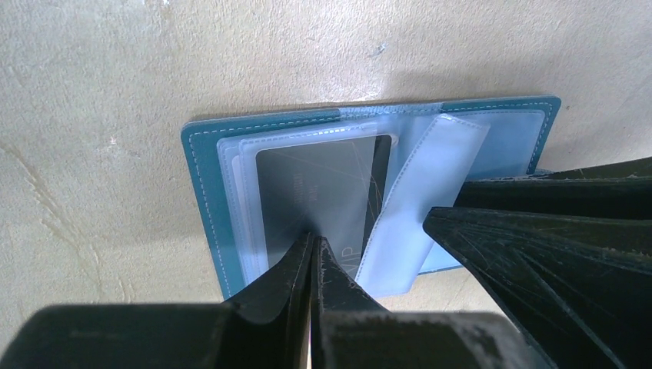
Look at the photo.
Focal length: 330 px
Need to know the nearer one: pixel (301, 250) or pixel (92, 250).
pixel (301, 250)
For the log: distance between pixel (571, 184) and pixel (397, 174)?
2.5in
What's the z-distance of pixel (211, 354) from the camera?
1.2in
